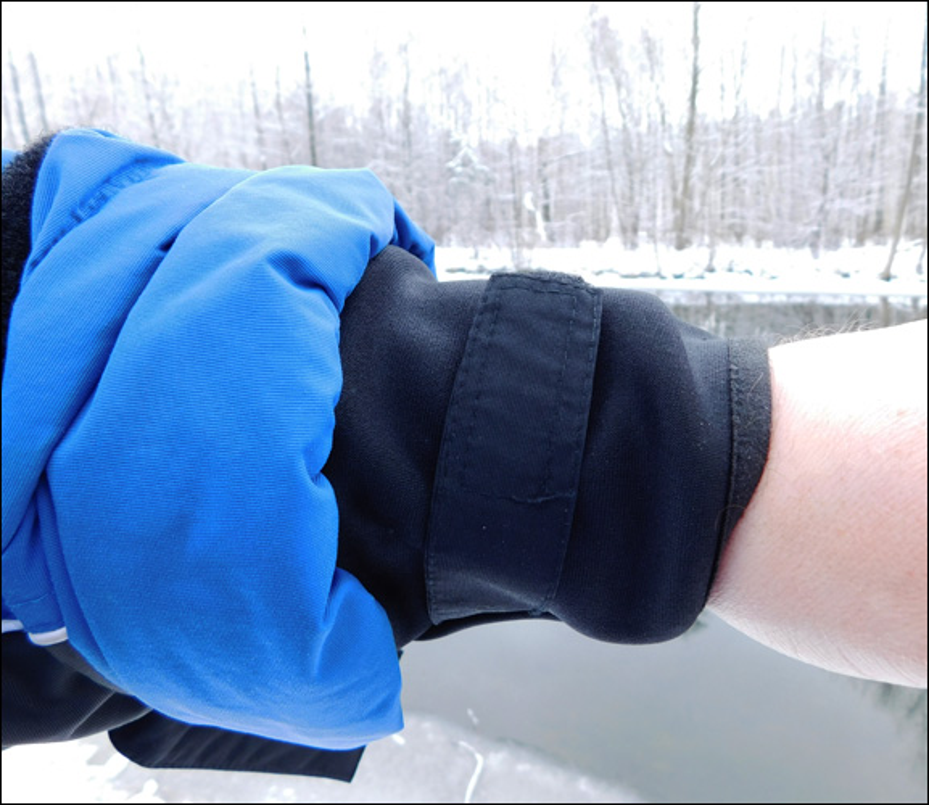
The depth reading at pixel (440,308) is 198 millimetres.
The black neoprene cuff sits 176 millimetres from the camera.
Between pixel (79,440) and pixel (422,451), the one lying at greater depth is pixel (422,451).
